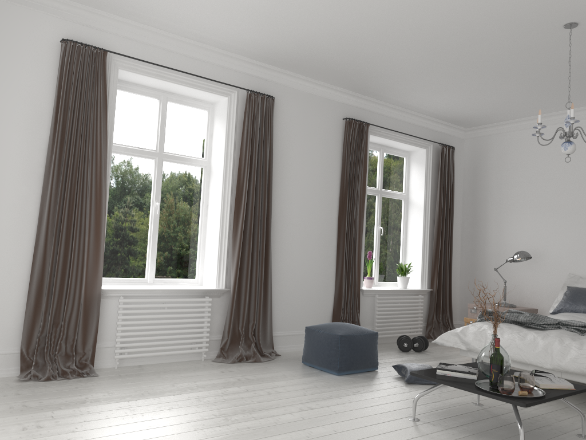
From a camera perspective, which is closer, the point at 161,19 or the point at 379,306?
the point at 161,19

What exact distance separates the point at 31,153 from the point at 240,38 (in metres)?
2.09

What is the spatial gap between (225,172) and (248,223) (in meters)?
0.56

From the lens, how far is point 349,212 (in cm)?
604

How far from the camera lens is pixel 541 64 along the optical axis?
4.93 m

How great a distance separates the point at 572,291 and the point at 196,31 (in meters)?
4.84

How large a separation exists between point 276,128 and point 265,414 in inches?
123

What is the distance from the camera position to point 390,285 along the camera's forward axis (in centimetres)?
700

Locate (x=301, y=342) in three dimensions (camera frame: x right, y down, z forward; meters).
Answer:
(0.10, 1.36, 5.64)

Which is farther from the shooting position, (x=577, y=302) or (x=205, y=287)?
(x=577, y=302)

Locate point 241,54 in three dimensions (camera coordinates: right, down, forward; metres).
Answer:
(-0.52, -1.66, 5.11)

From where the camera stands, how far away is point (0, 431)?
2796 millimetres

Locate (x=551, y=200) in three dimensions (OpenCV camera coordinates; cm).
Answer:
(329, -24, 644)

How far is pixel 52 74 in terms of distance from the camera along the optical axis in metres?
4.15

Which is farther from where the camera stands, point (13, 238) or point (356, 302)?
point (356, 302)

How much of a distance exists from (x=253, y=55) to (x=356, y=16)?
1.33m

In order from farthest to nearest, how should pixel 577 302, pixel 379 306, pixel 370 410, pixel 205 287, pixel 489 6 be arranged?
1. pixel 379 306
2. pixel 577 302
3. pixel 205 287
4. pixel 489 6
5. pixel 370 410

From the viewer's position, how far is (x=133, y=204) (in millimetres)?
4895

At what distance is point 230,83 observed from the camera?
5.16 m

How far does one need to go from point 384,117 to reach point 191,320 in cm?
357

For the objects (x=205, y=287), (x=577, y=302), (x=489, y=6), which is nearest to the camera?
(x=489, y=6)

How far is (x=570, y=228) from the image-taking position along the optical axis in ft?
20.4

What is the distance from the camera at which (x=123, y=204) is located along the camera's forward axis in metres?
4.84
